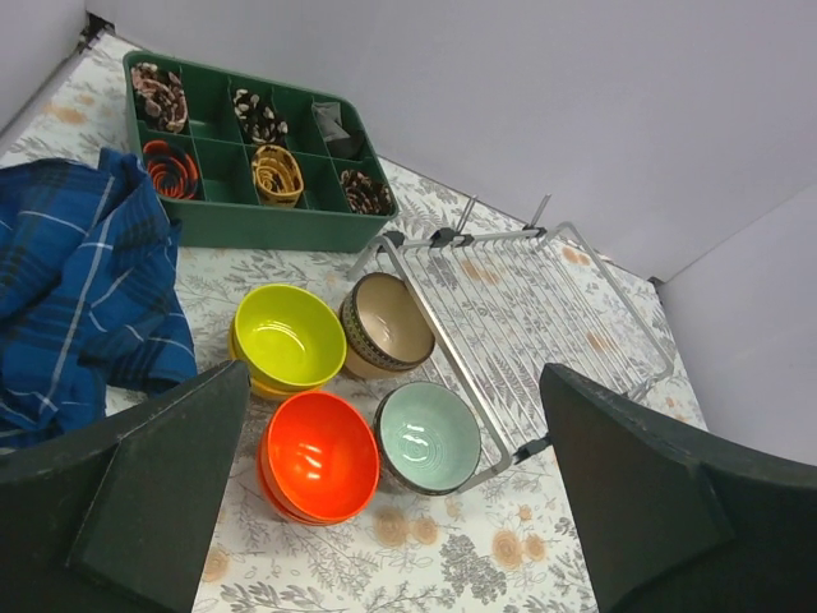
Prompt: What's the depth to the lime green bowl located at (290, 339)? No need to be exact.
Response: around 52 centimetres

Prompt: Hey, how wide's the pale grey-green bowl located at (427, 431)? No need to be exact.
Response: around 11 centimetres

